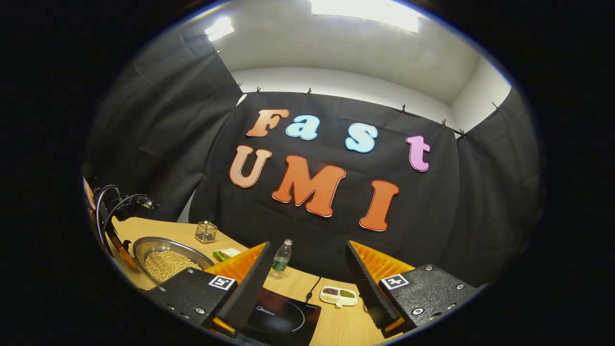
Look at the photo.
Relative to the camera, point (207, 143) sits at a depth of 89.5 cm.
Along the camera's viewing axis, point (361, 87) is 166.3 cm out.
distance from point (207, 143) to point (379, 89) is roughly 217.8 cm
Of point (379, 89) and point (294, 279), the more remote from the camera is point (379, 89).
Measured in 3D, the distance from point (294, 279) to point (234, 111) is 134.2 cm.
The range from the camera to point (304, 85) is 178.2 cm.
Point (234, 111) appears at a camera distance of 103.7 cm.
